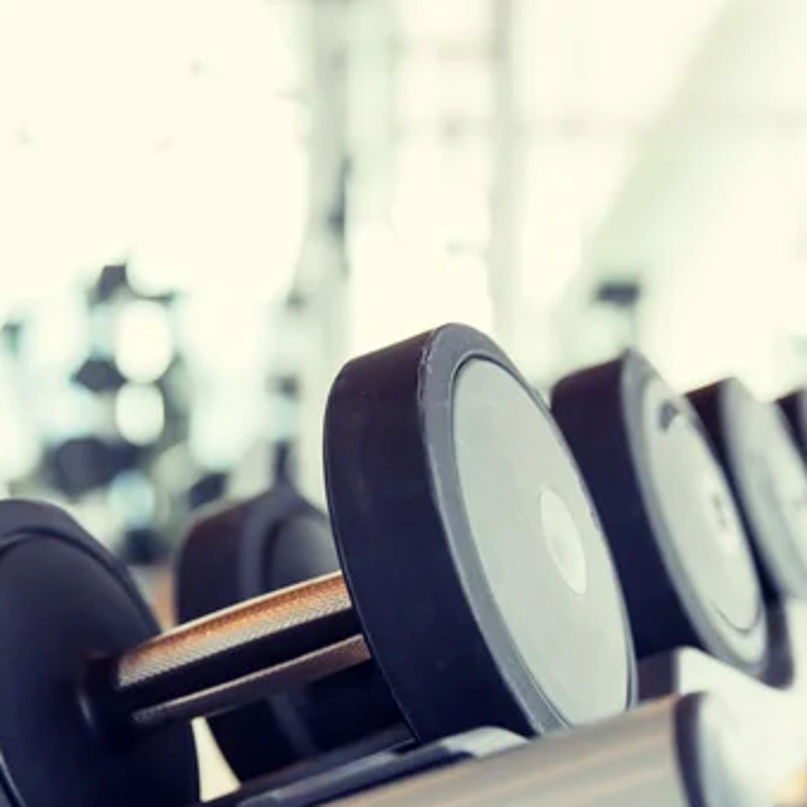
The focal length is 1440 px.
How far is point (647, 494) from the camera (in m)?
0.713
